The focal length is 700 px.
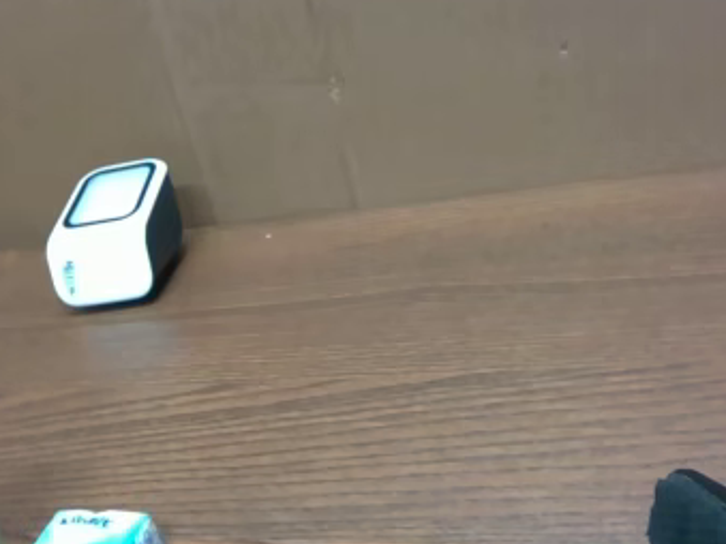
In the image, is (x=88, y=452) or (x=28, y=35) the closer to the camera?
(x=88, y=452)

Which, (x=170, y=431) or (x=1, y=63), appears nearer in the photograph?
(x=170, y=431)

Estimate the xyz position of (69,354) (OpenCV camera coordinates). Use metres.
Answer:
(-0.227, 0.064, 0.525)

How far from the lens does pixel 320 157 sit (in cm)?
64.9

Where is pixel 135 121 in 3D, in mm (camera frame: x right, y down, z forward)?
(-223, -148, 664)

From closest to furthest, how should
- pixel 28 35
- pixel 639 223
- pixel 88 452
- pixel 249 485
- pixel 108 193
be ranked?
1. pixel 249 485
2. pixel 88 452
3. pixel 639 223
4. pixel 108 193
5. pixel 28 35

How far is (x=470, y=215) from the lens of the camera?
1.992ft

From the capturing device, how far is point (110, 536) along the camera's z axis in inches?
12.43

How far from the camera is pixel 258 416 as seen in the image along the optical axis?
1.367ft

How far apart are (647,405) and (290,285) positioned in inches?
11.18

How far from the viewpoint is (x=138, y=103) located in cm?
65.4

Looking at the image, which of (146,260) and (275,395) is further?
(146,260)

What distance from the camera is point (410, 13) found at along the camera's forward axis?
57.1 cm

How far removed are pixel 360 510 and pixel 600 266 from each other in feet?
0.836

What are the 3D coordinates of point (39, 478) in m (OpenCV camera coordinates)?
(-0.191, 0.122, 0.402)

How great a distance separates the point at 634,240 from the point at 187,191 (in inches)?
16.49

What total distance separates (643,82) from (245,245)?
1.205 ft

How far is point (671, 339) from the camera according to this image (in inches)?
15.99

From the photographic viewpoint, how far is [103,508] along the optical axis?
37.0 cm

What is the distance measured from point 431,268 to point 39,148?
1.450ft

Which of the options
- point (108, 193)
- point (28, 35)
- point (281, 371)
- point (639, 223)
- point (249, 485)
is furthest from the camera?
point (28, 35)

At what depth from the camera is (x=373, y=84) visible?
23.89 inches

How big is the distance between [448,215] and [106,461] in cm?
34.9
